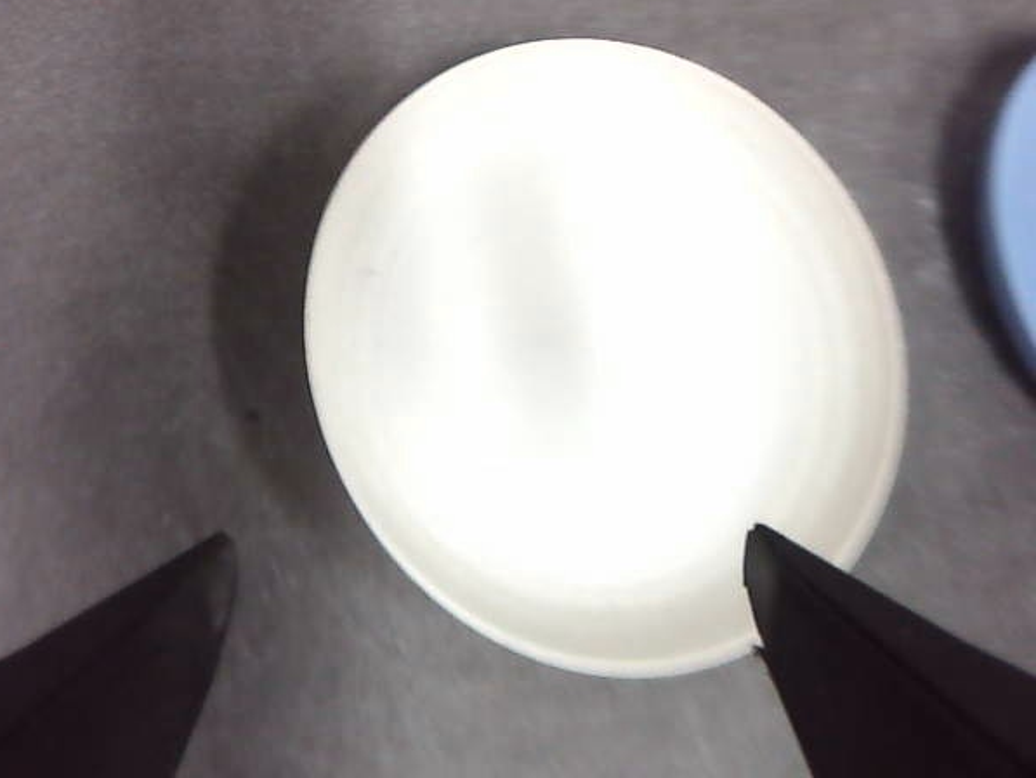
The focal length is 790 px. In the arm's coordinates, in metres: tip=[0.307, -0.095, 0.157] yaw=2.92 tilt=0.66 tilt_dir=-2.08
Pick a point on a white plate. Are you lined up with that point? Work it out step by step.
White plate: pixel (603, 353)
Spot straight below the gripper: (418, 567)
Error right in the picture ≈ 0.066 m
Error up in the picture ≈ 0.072 m
Picture right, in the arm's axes = (cos(yaw), sin(yaw)) = (cos(2.92), sin(2.92)) = (-0.976, 0.220)
Picture up, in the arm's axes = (-sin(yaw), cos(yaw)) = (-0.220, -0.976)
Move = error right × picture right + error up × picture up = 0.066 × (-0.976, 0.220) + 0.072 × (-0.220, -0.976) = (-0.080, -0.056) m
Target = tip + move = (0.307, -0.095) + (-0.080, -0.056) = (0.227, -0.151) m
Distance to move = √((-0.080)² + (-0.056)²) = 0.098 m
Lined up (within 0.02 m)? 0.098 ≥ 0.02, so no
